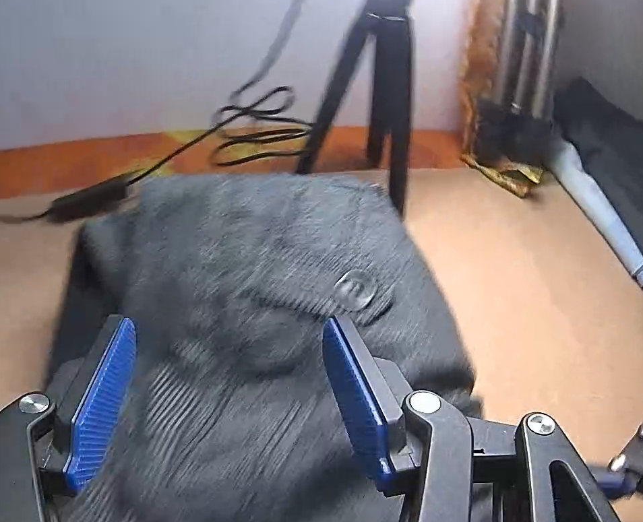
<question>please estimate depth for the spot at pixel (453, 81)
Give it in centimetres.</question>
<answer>37.1 centimetres</answer>
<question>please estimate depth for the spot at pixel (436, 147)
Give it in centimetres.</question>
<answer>39.7 centimetres</answer>
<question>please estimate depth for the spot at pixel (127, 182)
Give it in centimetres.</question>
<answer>28.6 centimetres</answer>
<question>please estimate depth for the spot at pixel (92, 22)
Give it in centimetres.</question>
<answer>24.9 centimetres</answer>
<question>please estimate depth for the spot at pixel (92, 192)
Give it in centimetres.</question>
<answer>27.2 centimetres</answer>
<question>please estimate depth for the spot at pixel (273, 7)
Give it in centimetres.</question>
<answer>29.7 centimetres</answer>
